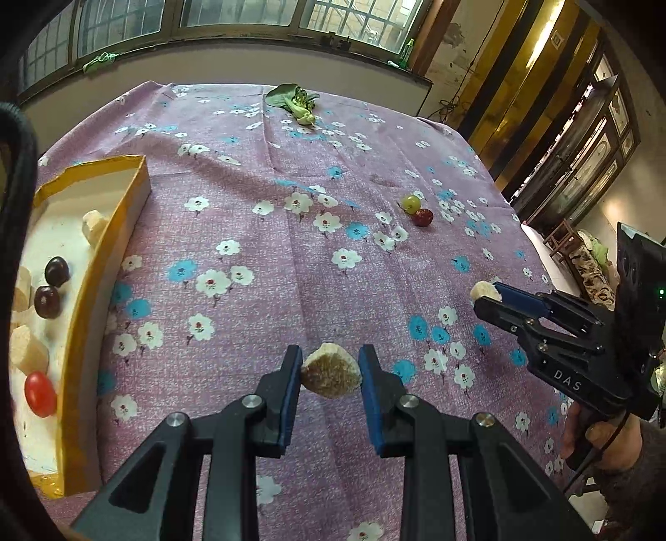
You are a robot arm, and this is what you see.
required jaw opening for the pale round fruit slice at pixel (330,371):
2.5 cm
sensor-to-green leafy vegetable at pixel (293,102) distance:
39.1 cm
3D dist the pale round fruit slice at pixel (330,371) to the green leafy vegetable at pixel (293,102):
48.5 cm
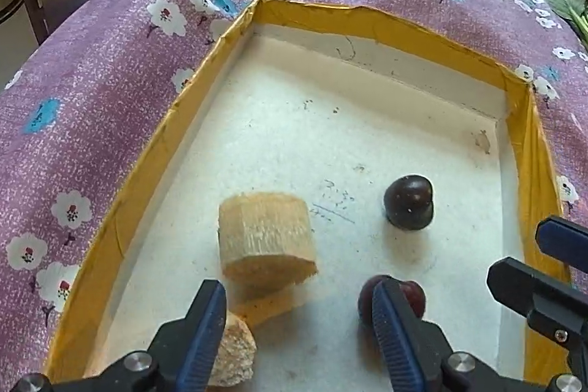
required jaw opening for the beige cut chunk at pixel (267,239):
3.6 cm
sensor-to-leafy green stalk at pixel (580,14) distance:
36.5 cm
3D dist the beige cut chunk at pixel (267,239) to the leafy green stalk at pixel (580,14):
52.9 cm
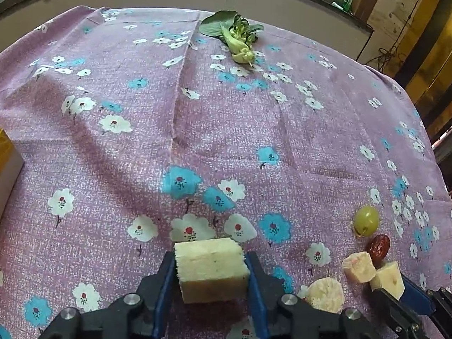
required jaw opening for the pale rectangular fruit chunk at pixel (213,277):
3.4 cm
sensor-to-leafy green vegetable at pixel (236,33) distance:
25.9 cm
3D dist the pale rectangular fruit chunk at pixel (213,277) to the leafy green vegetable at pixel (236,33):
33.7 cm
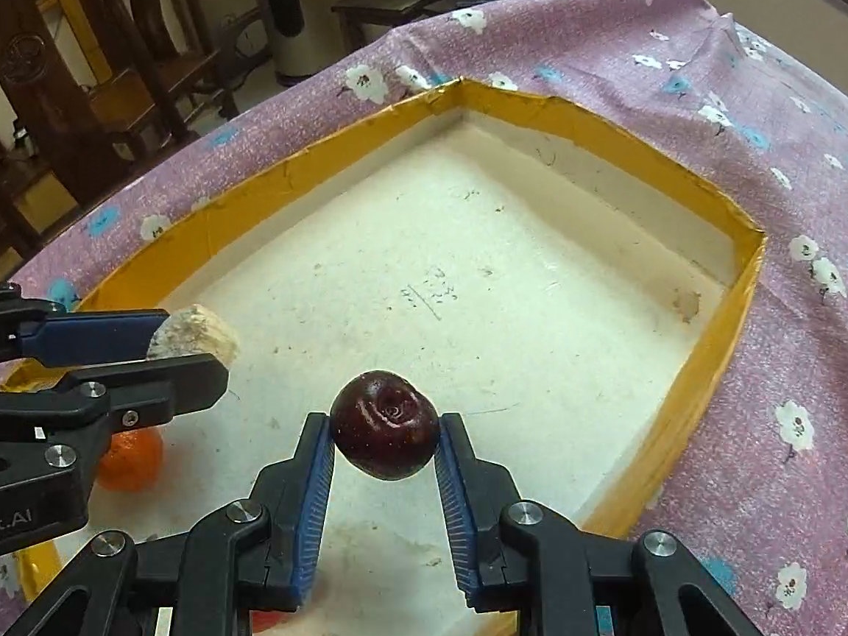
required jaw opening for the dark red plum at pixel (386,423):
2.9 cm
sensor-to-dark red plum at pixel (386,423) distance:
10.9 cm
